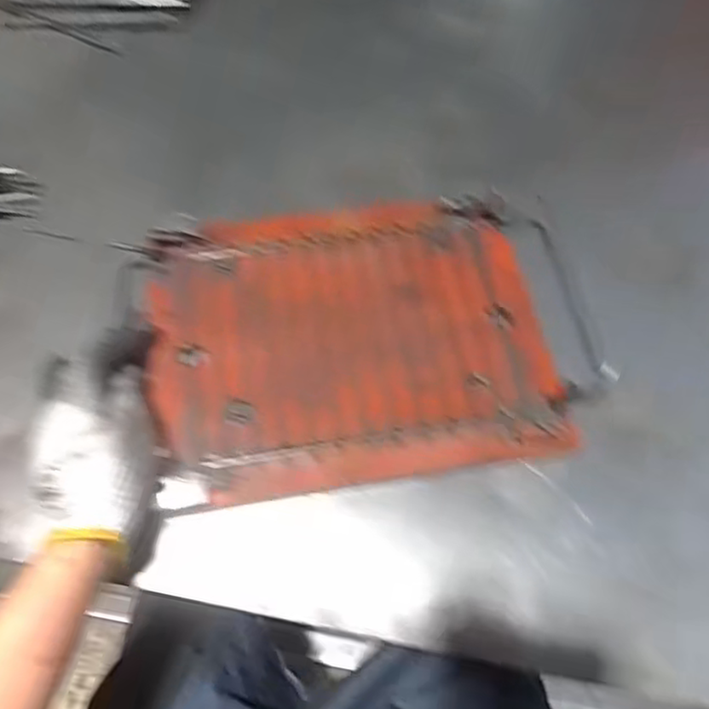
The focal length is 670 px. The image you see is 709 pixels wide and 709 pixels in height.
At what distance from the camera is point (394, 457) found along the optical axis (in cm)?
48.1

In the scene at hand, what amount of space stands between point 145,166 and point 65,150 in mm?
72

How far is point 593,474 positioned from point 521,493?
0.184ft

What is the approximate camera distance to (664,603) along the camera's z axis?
44.6cm

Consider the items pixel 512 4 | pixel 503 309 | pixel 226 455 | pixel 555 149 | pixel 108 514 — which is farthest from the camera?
pixel 512 4

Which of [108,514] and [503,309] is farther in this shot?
[503,309]

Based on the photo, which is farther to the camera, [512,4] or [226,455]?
[512,4]

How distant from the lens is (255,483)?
0.468 metres

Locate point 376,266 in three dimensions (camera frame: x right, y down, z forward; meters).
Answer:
(0.018, -0.072, 0.550)

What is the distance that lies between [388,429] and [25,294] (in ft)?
1.069

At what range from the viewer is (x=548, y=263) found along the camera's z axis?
1.898ft

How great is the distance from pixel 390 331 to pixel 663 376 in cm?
21.1

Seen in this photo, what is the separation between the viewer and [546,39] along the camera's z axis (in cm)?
68.5

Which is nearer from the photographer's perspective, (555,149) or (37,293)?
(37,293)

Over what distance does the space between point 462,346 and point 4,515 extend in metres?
0.349

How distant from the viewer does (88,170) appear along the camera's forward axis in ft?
2.030

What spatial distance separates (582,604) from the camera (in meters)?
0.446

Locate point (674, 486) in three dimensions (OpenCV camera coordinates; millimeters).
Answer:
(230, 94, 483)

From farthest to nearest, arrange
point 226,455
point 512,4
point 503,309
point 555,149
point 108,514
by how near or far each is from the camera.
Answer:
point 512,4 > point 555,149 > point 503,309 > point 226,455 > point 108,514

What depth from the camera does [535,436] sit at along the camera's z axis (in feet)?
1.606

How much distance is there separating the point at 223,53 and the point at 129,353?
358 millimetres

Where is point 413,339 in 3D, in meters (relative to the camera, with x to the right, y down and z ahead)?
(0.046, -0.012, 0.520)

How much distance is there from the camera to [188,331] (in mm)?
525
